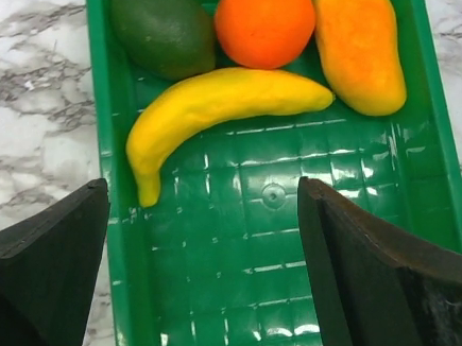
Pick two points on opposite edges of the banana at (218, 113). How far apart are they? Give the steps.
True span ≈ 12.8 cm
Edge pixels: (130, 163), (290, 73)
Span in pixels = √((290 − 130)² + (163 − 73)²) = 184 px
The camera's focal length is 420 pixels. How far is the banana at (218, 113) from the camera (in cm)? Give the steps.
Distance = focal length × true span ÷ span in pixels = 420 × 12.8 ÷ 184 = 29.2 cm
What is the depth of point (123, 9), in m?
0.293
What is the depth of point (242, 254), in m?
0.329
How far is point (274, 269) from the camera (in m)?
0.328
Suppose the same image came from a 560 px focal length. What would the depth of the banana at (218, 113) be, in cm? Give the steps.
Distance = focal length × true span ÷ span in pixels = 560 × 12.8 ÷ 184 = 39.0 cm
